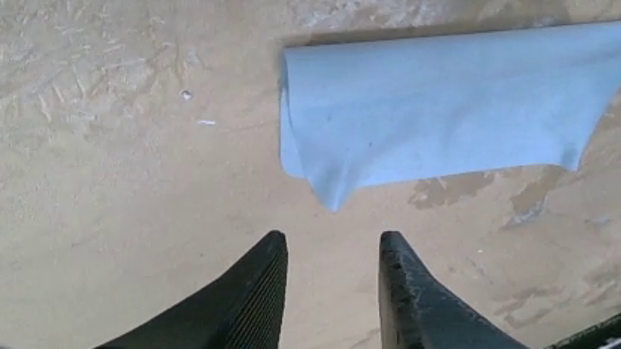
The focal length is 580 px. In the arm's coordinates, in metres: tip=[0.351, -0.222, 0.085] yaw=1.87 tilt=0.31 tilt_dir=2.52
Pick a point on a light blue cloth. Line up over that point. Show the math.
Light blue cloth: pixel (396, 111)
Where the gripper would land: (291, 102)
Offset right in the picture ≈ 0.039 m
Offset up in the picture ≈ -0.011 m
Picture right, in the arm's axes = (cos(yaw), sin(yaw)) = (cos(1.87), sin(1.87)) = (-0.295, 0.956)
Picture up, in the arm's axes = (-sin(yaw), cos(yaw)) = (-0.956, -0.295)
Move = offset right × picture right + offset up × picture up = 0.039 × (-0.295, 0.956) + (-0.011) × (-0.956, -0.295) = (-0.001, 0.041) m
Target = tip + move = (0.351, -0.222) + (-0.001, 0.041) = (0.350, -0.181) m
Length of the move = √((-0.001)² + 0.041²) = 0.041 m
Lined up before the move (within 0.02 m)? 0.041 ≥ 0.02, so no
